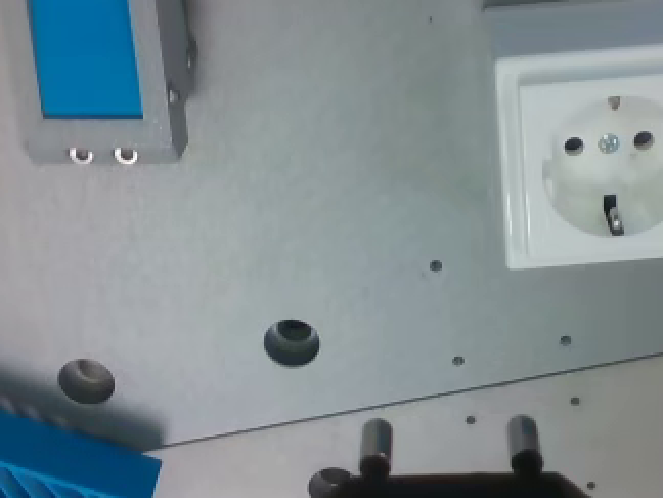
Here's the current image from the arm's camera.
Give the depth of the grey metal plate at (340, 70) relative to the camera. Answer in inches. ~14.4 inches
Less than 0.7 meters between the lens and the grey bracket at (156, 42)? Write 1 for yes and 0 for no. 1
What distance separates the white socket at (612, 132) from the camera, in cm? ~33.4 centimeters
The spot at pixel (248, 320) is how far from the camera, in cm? ~40.7 centimeters
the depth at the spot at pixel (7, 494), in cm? ~40.4 centimeters
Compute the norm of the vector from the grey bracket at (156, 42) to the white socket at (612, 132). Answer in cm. ~12.4 centimeters
